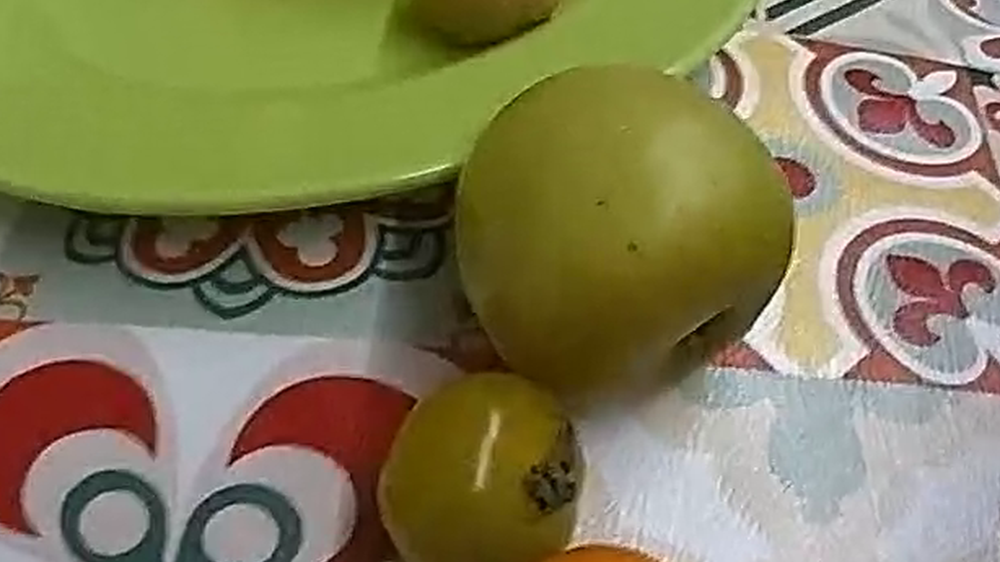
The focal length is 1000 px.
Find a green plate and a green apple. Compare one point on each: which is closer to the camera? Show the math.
Green plate: at (57, 48), depth ≈ 18.7 cm
Green apple: at (627, 223), depth ≈ 12.4 cm
Depths: 12.4 < 18.7
Closer to the camera: green apple
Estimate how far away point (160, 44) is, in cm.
19.0
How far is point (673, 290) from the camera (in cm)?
12.7
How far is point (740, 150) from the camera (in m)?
0.129
